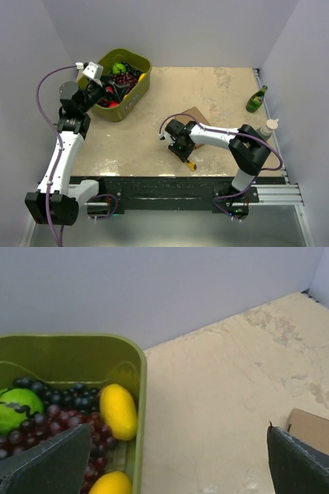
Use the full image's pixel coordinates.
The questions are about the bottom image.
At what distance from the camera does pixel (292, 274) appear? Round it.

The camera is 0.85 m from pixel (292, 274).

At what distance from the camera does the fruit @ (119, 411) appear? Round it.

The camera is 0.50 m from the fruit @ (119, 411).

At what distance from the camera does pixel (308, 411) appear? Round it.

The camera is 0.59 m from pixel (308, 411).

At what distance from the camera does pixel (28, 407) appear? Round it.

The camera is 0.50 m from pixel (28, 407).

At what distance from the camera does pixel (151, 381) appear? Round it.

The camera is 0.66 m from pixel (151, 381).

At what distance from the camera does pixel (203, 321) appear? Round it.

The camera is 0.78 m from pixel (203, 321).

